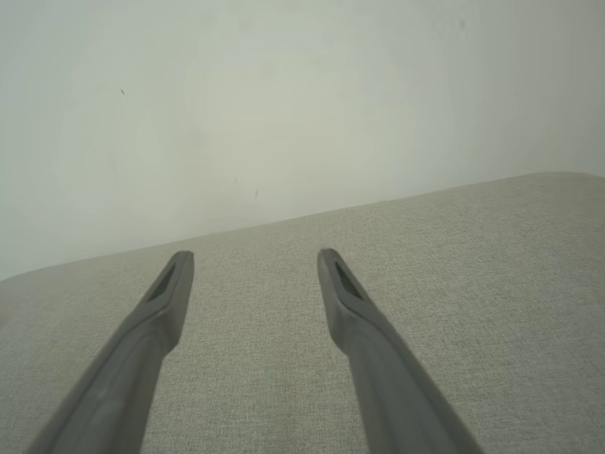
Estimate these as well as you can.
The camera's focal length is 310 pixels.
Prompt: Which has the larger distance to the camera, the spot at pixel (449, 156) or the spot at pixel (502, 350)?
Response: The spot at pixel (449, 156).

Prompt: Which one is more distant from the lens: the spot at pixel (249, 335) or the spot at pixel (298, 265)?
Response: The spot at pixel (298, 265).

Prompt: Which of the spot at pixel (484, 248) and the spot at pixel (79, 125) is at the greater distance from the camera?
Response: The spot at pixel (79, 125).

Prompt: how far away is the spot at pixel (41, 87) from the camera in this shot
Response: 53.2 cm.

